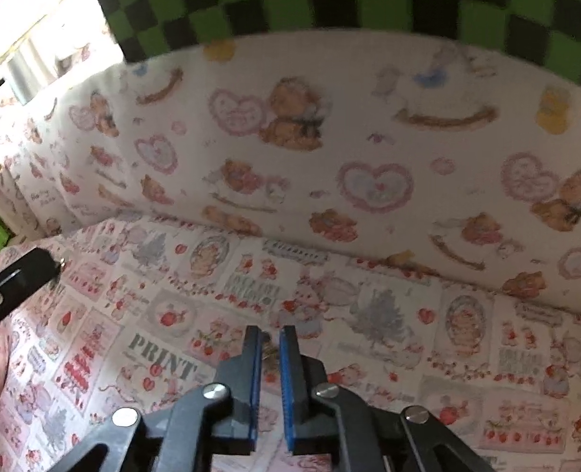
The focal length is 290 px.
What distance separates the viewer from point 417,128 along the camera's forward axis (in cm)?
10.0

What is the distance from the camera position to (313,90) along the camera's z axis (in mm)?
103

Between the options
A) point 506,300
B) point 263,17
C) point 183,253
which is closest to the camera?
point 263,17

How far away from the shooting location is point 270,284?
0.174 m

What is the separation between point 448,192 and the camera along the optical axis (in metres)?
0.117

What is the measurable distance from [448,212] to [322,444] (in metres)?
0.113

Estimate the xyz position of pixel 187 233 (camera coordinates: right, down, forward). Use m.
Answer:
(-0.079, -0.002, 0.215)

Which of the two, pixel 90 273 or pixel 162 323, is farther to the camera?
pixel 90 273

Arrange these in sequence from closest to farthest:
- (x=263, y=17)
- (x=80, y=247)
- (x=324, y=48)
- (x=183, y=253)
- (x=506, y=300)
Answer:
1. (x=263, y=17)
2. (x=324, y=48)
3. (x=506, y=300)
4. (x=183, y=253)
5. (x=80, y=247)

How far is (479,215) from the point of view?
11.7cm

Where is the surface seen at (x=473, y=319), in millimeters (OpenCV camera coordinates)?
(108, 46, 142)

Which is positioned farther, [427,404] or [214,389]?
[427,404]

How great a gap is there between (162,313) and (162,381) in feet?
0.151

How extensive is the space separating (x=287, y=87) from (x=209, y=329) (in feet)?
0.439

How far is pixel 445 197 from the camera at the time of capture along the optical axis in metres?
0.119

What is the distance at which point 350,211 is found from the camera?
0.151 m

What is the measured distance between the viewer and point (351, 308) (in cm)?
15.9

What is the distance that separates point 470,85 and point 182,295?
19.0 cm

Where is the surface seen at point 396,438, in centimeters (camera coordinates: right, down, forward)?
(3.0, 5.3, 6.1)

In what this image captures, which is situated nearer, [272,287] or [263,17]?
[263,17]

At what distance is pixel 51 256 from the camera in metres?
0.107

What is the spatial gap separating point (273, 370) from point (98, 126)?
0.637 ft

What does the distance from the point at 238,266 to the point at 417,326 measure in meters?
0.116
